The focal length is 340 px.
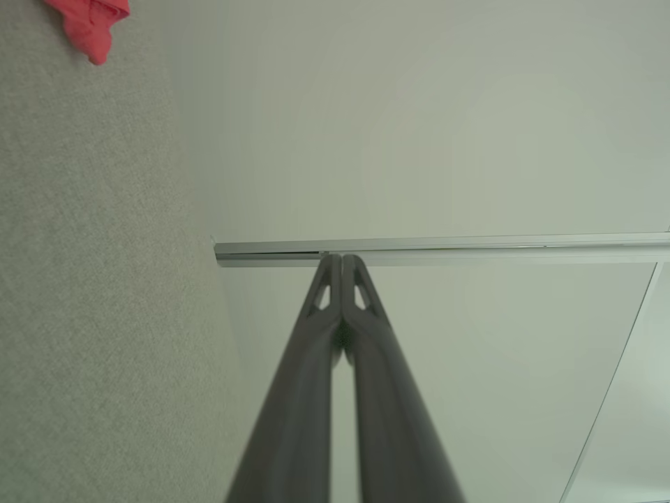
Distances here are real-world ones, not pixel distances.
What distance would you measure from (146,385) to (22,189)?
0.157 metres

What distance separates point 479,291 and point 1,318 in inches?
31.65

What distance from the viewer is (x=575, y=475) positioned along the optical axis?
41.38 inches

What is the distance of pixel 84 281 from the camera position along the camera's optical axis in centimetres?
20.0

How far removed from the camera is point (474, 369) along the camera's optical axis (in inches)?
35.11

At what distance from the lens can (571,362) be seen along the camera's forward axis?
33.94 inches

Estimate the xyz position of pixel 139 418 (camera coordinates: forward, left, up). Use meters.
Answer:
(0.244, 0.137, -0.117)

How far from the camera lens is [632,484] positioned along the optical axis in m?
1.044

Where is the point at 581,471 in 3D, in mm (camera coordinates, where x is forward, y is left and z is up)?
(1030, -777, -697)

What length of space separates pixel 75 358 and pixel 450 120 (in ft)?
2.087

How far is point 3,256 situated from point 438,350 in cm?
86.1

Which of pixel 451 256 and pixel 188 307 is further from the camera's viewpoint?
pixel 451 256

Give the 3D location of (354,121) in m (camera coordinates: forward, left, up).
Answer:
(0.629, -0.037, 0.242)

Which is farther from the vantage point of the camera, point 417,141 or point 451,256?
point 451,256

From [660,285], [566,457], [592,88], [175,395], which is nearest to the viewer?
[175,395]

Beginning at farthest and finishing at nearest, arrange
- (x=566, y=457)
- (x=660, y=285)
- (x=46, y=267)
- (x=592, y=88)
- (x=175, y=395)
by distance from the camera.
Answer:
(x=566, y=457) > (x=660, y=285) > (x=592, y=88) > (x=175, y=395) > (x=46, y=267)

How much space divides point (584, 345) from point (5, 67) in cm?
109.6

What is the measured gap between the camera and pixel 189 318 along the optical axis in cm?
32.6

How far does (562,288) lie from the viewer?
77.6 centimetres

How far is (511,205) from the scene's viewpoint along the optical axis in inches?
27.24

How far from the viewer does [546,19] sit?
21.18 inches

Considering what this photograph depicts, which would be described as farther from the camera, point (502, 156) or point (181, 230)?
point (502, 156)

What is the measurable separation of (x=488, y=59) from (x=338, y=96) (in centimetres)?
27.1
